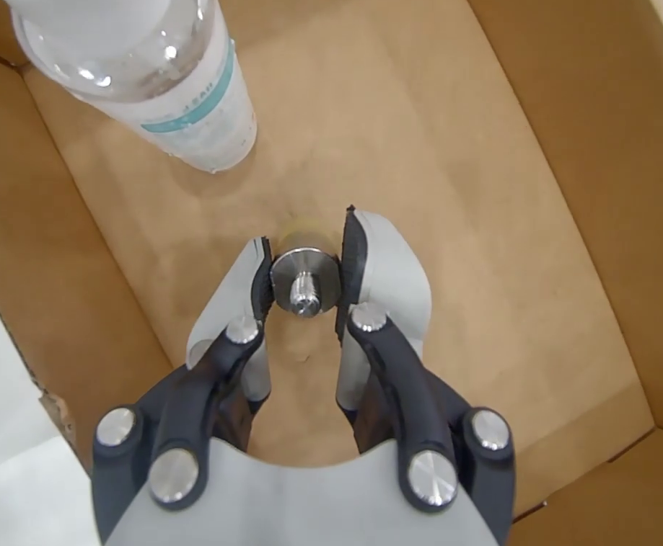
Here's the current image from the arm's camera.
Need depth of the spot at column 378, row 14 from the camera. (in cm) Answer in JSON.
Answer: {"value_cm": 14.4}
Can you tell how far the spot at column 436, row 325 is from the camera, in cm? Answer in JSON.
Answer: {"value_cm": 16.5}
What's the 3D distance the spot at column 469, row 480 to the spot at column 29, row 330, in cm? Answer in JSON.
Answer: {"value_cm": 12.1}
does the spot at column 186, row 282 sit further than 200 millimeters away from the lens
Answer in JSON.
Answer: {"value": false}
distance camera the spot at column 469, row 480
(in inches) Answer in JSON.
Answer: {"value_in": 2.6}
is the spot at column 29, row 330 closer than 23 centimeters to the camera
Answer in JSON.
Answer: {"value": true}
